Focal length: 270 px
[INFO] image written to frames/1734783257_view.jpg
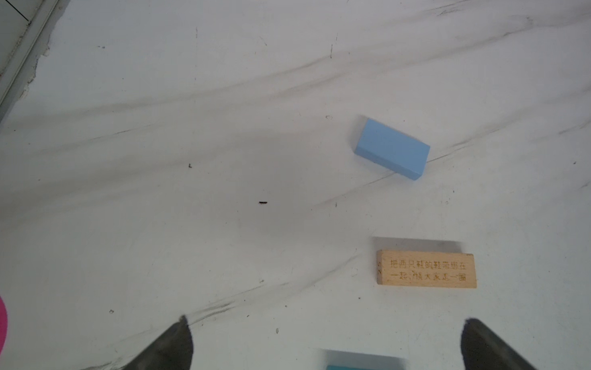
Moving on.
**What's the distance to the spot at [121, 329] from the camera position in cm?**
20.0

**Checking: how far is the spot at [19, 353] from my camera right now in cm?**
19.5

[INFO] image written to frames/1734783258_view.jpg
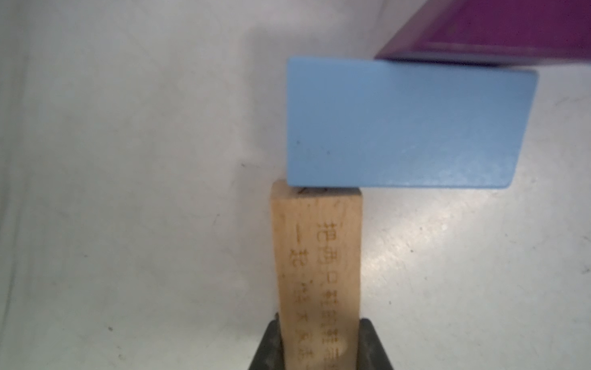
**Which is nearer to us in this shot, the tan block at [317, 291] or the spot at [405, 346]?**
tan block at [317, 291]

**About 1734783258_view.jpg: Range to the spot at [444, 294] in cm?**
9.4

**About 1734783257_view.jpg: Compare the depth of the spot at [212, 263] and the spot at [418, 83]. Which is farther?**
spot at [418, 83]

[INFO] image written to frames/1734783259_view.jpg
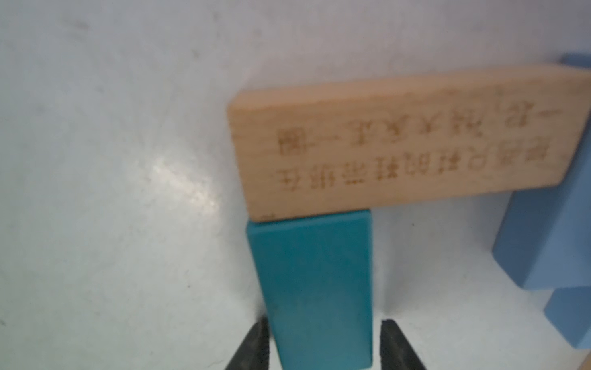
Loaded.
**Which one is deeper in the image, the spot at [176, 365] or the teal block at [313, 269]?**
spot at [176, 365]

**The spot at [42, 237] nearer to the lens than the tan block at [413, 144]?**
No.

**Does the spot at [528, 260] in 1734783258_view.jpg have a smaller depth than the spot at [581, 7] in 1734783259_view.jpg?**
No.

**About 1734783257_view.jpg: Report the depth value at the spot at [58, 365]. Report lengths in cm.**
19.4

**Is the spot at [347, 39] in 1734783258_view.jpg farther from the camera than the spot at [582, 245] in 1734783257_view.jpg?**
No.

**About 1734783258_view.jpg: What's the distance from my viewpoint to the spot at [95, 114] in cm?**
7.4

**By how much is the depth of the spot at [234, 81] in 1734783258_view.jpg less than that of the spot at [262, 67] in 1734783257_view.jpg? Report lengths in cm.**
18.9

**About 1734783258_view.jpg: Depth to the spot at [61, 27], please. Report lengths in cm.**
6.7

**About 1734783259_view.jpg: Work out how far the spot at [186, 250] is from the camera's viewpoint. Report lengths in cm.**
8.2

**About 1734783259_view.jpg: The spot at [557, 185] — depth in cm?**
6.2

